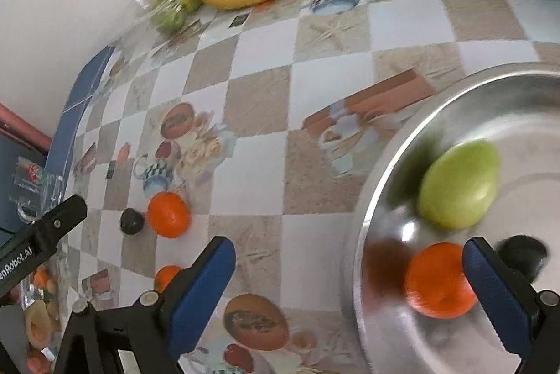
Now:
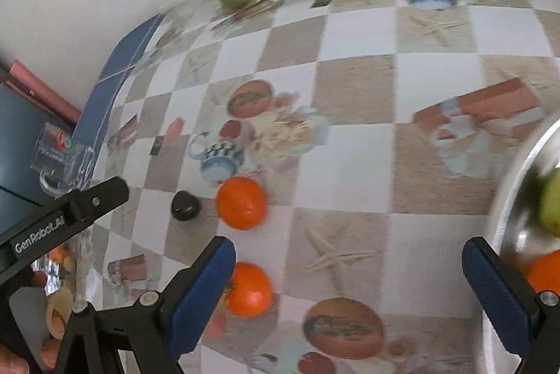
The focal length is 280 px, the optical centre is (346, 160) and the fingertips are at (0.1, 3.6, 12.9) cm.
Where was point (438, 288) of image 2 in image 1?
[329, 283]
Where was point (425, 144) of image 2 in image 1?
[313, 147]
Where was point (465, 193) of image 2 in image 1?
[351, 191]
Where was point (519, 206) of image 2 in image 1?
[395, 200]
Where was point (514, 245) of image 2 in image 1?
[397, 240]
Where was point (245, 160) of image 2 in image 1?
[174, 177]
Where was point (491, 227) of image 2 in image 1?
[356, 224]
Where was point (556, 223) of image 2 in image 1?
[430, 214]
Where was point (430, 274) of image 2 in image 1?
[320, 270]
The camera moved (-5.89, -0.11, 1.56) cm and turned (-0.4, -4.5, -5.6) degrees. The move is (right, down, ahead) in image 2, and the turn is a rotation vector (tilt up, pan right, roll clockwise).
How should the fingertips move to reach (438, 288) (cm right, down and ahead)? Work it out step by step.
Match in image 1: (329, 283)
Lens distortion: too large to triangulate
Depth ≈ 14.6 cm
Right of the camera ≈ 5.4 cm
Down from the camera ≈ 7.5 cm
From the fingertips = (right, down, depth) - fingertips = (5.4, 7.5, 14.6) - (0.1, 3.6, 12.9) = (5.3, 3.9, 1.7) cm
Between the fingers? no
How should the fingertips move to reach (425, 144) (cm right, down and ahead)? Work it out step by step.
Match in image 1: (313, 147)
Lens distortion: small
Corrected for the turn = (313, 147) rotated by (0.4, 4.5, 5.6) degrees = (337, 143)
Disparity in x = 337 - 425 = -88 px
Pixels from centre = 337 - 346 = -9 px
Depth = (focal length * move right - pixels from centre * move ahead) / disparity = (280 * (-5.89) - (-9) * 1.56) / (-88) = (-1649.2 - (-14.04)) / (-88) = -1635.16 / (-88) = 18.6 cm
Right of the camera ≈ 5.4 cm
Down from the camera ≈ -1.1 cm
From the fingertips = (right, down, depth) - fingertips = (5.4, -1.1, 18.6) - (0.1, 3.6, 12.9) = (5.3, -4.7, 5.7) cm
Between the fingers? no
